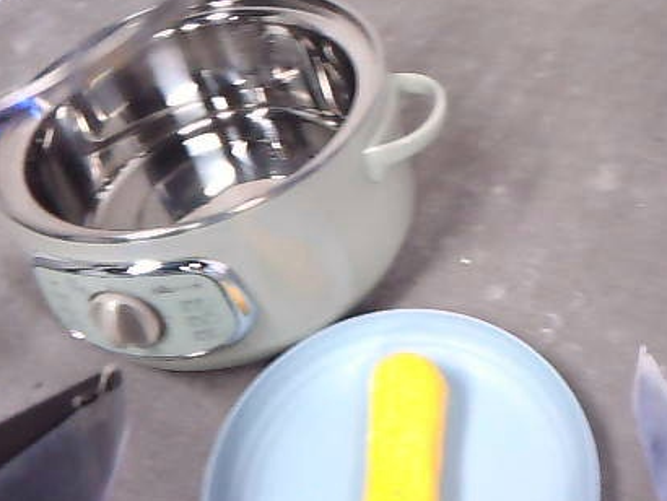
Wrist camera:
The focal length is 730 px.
Query: To be placed on the corn at column 409, row 391, does the plate at column 282, row 488 have to go down or up in the frame?
(A) down
(B) up
Result: (B)
Query: Where is the plate at column 282, row 488 vertically in the frame compared to the knob at column 126, row 321, up or down?
(A) down
(B) up
Result: (A)
Query: If the camera stays put, does the knob at column 126, row 321 need to go right or left to end up horizontally centred?
(A) left
(B) right
Result: (B)
